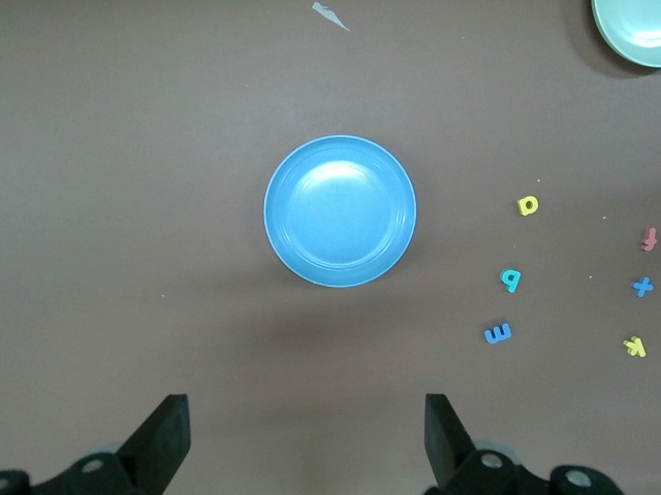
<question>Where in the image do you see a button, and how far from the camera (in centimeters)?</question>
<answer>This image doesn't seem to have a button in it.</answer>
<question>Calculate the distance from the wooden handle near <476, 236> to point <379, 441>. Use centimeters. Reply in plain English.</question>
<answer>This image doesn't seem to have a wooden handle in it.</answer>
<question>At which pixel can you see a blue plate, and how far away, in centimeters?</question>
<answer><340, 211>, 53.6 cm</answer>
